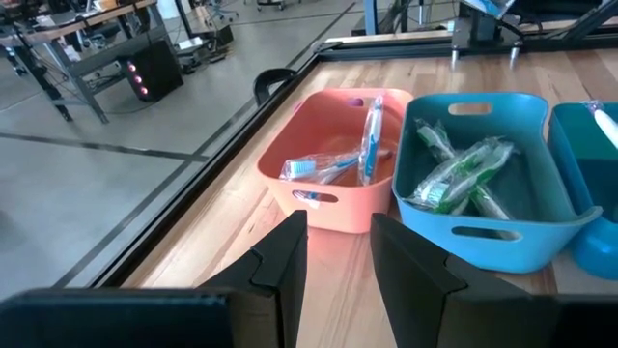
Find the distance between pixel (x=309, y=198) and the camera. 31.4 cm.
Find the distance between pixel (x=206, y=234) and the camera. 38.4 cm.
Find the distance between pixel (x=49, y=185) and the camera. 252.1 cm.
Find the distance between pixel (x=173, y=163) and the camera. 242.9 cm.
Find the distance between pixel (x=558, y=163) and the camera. 30.2 cm.
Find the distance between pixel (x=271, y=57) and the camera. 410.1 cm.
